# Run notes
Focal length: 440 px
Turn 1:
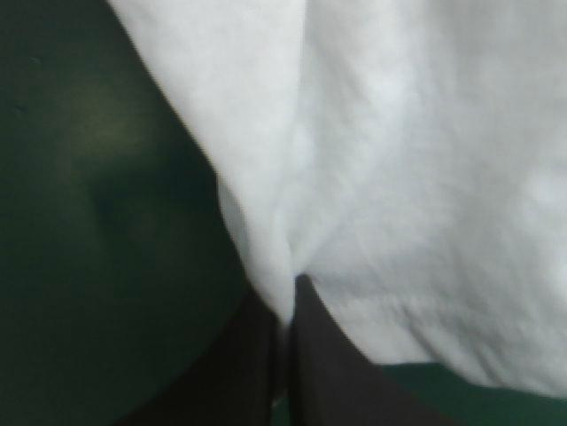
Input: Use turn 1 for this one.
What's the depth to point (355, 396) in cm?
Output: It's roughly 6.6 cm from the lens.
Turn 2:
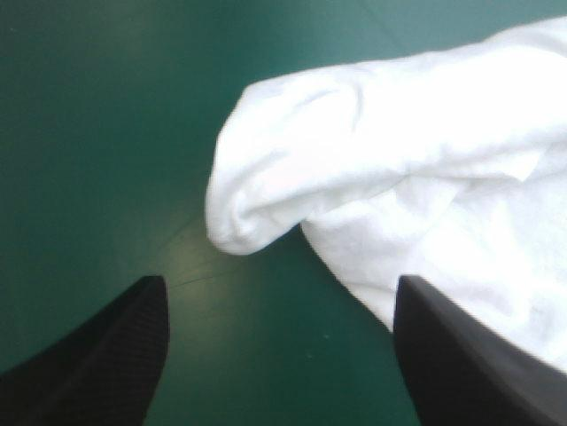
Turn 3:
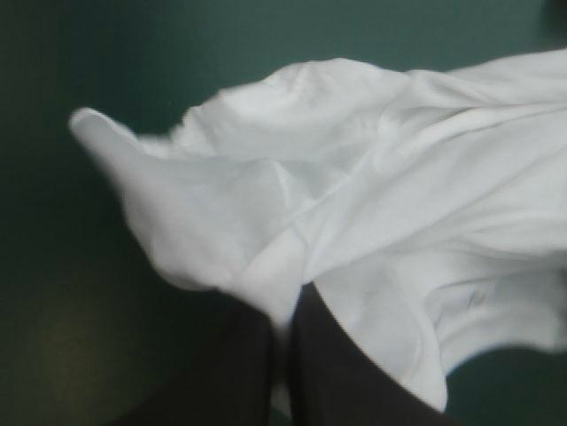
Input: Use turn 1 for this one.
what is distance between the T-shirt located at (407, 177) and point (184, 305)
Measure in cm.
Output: I'd say 7.0 cm.
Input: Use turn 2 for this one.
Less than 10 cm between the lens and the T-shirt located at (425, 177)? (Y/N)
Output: N.
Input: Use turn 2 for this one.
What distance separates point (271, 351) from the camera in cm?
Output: Estimated at 22.1 cm.
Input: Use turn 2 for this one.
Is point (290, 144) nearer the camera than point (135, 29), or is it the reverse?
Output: The nearer one is point (290, 144).
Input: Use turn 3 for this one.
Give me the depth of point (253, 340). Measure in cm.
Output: I'd say 8.4 cm.
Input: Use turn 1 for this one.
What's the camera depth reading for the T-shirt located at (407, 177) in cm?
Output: Approximately 11.1 cm.
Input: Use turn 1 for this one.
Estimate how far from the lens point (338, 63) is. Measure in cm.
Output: Approximately 10.0 cm.
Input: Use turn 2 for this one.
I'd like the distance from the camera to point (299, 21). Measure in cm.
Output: About 21.0 cm.
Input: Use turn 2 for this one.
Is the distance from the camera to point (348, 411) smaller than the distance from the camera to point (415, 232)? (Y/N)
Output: N.
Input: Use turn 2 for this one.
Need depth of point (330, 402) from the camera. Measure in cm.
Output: Around 21.7 cm.
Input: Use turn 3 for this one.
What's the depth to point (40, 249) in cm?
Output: It's about 28.2 cm away.
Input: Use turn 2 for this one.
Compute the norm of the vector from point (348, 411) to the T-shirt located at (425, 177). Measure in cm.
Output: Just about 12.0 cm.
